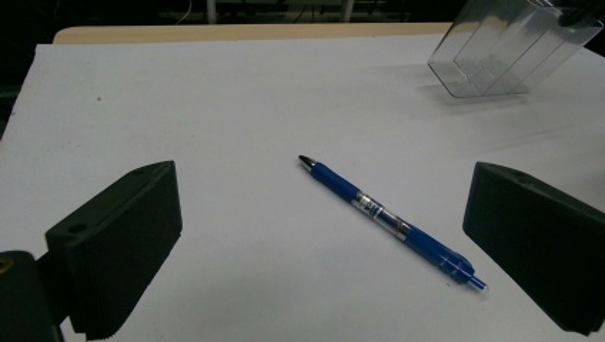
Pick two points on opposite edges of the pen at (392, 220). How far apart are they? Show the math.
Actual size ~ 15.0 cm
Opposite edges: (302, 155), (485, 287)
Size in the image = sqrt((485 - 302)**2 + (287 - 155)**2) = 226 px
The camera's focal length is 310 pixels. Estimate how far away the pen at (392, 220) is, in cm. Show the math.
Distance from the camera = focal length * actual size / size in the image = 310 * 15.0 / 226 = 20.6 cm
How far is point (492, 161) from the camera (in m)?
0.28
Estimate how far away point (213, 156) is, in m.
0.24
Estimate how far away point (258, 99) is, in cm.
30.1
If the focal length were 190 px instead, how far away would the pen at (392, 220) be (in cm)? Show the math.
Distance from the camera = focal length * actual size / size in the image = 190 * 15.0 / 226 = 12.6 cm
